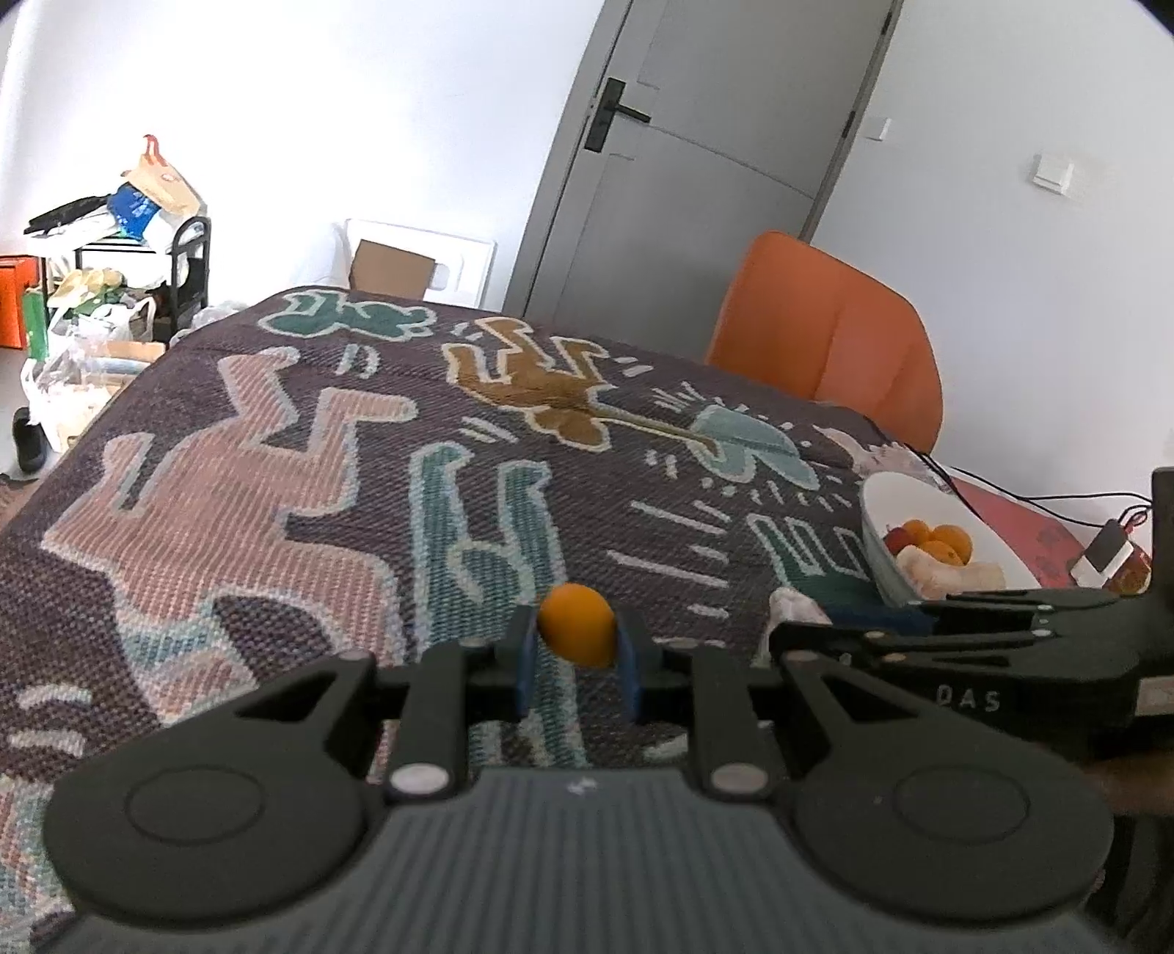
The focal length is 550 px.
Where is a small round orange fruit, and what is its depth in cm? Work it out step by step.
Position in the image: (577, 621)
Edge pixels: (576, 584), (576, 664)
Size in the image = 664 - 584 = 80 px
True size ≈ 2.2 cm
Distance from the camera = focal length · true size / size in the image = 550 · 2.2 / 80 = 15.1 cm
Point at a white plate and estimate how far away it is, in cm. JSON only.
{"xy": [890, 498], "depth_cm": 34.7}
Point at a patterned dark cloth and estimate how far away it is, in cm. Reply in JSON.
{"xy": [332, 472], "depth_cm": 23.7}
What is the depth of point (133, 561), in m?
0.154
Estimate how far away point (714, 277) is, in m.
1.649
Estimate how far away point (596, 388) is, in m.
0.381
